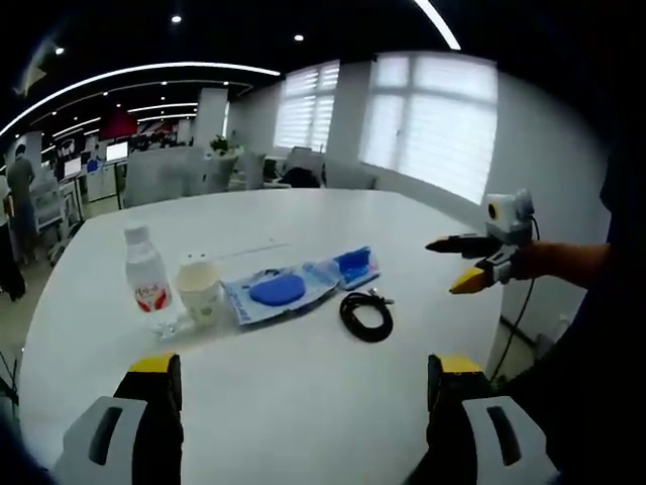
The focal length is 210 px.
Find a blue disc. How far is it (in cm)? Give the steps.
Position in the image: (278, 291)
Opposite edges: (253, 300), (303, 282)
Apparent size = √((303 - 253)² + (300 - 282)²) = 53 px
Real size ≈ 10.3 cm
Depth = focal length × real size / apparent size = 210 × 10.3 / 53 = 40.8 cm
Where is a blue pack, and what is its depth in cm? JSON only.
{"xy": [353, 266], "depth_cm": 49.7}
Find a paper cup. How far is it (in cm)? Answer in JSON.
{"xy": [199, 288], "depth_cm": 27.1}
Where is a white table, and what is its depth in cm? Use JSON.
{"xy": [303, 424], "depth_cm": 20.2}
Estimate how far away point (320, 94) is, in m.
2.882
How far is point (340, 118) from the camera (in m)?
2.720
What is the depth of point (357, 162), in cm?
270.3
